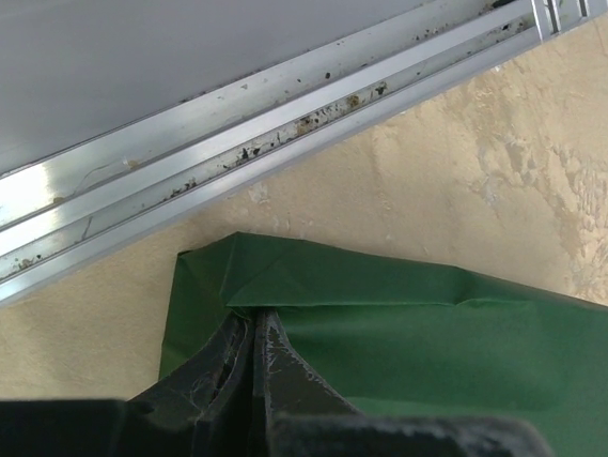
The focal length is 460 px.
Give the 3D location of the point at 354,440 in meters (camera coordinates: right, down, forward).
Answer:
(0.003, 0.014, 0.031)

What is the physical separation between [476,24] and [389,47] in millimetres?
53

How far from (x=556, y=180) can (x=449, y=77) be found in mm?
98

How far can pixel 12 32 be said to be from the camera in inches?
7.80

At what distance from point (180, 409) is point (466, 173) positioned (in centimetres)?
23.2

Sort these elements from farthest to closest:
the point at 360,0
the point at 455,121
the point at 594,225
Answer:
the point at 594,225 → the point at 360,0 → the point at 455,121

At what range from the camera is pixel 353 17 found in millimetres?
278

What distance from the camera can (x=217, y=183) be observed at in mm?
220

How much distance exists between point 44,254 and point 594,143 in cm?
33.3

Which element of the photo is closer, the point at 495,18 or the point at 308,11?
the point at 308,11

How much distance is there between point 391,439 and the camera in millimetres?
31

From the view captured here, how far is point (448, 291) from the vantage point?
0.620 feet

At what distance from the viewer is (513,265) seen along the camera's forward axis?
289 millimetres

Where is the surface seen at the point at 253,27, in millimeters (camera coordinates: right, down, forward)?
(-28, -109, 251)

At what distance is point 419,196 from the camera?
252 mm

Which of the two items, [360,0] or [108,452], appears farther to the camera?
[360,0]

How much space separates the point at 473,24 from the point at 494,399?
0.708 ft

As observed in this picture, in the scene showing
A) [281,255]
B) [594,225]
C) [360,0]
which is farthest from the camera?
[594,225]

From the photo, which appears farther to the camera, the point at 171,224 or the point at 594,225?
the point at 594,225

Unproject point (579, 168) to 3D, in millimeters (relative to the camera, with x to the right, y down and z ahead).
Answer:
(178, -39, 308)

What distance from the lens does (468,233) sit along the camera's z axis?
10.62 inches

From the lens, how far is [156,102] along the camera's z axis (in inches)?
9.21
